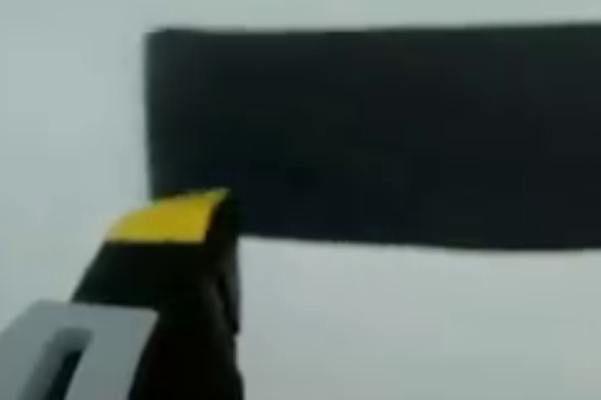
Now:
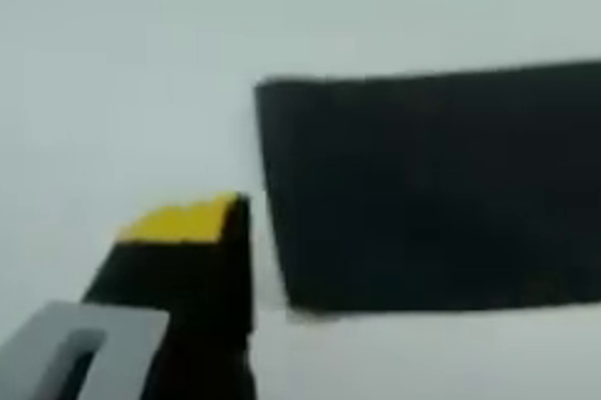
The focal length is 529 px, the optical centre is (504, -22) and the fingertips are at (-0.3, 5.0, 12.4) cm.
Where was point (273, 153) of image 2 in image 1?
[155, 97]
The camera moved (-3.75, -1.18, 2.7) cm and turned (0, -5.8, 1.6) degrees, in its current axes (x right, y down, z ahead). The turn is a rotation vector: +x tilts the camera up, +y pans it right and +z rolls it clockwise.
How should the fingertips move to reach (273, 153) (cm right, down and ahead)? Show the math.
In image 1: (155, 97)
Lens distortion: significant, but it mostly cancels in the depth
Without the rotation = (155, 97) rotated by (0, 5.8, -1.6) degrees = (230, 99)
Shift in y = 99 - 153 = -54 px
Pixels from centre = 99 - (-22) = 121 px
Depth = (focal length * move down - pixels from centre * move ahead) / shift = (529 * (-1.18) - 121 * 2.7) / (-54) = (-624.22 - 326.7) / (-54) = -950.92 / (-54) = 17.6 cm
Right of the camera ~ -8.7 cm
Down from the camera ~ 6.5 cm
Offset = (right, down, depth) - fingertips = (-8.7, 6.5, 17.6) - (-0.3, 5.0, 12.4) = (-8.4, 1.5, 5.2) cm
If I closed now, would that point be between the fingertips? no
